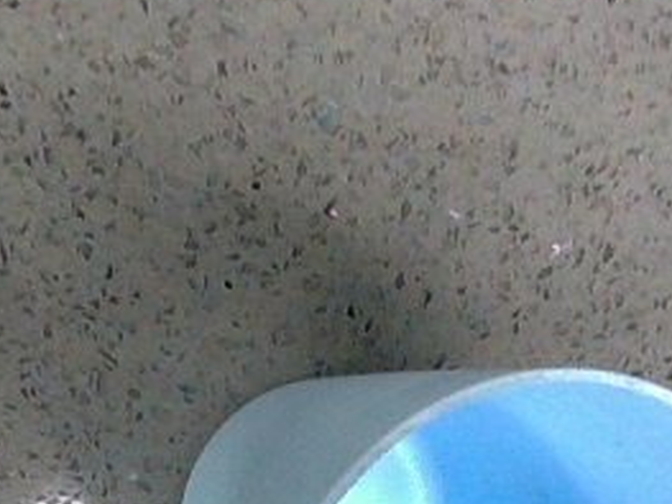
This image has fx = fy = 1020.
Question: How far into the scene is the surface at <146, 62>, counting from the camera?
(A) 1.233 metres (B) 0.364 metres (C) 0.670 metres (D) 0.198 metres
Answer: D

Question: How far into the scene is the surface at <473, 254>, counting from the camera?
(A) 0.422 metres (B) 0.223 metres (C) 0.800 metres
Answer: B

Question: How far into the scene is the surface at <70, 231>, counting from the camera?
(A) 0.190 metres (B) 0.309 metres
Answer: A

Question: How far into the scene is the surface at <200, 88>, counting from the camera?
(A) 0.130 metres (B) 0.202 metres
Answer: B

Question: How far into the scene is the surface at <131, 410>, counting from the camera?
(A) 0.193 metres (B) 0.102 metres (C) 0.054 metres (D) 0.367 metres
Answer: A

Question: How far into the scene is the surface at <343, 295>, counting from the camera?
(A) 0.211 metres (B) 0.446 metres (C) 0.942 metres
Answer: A

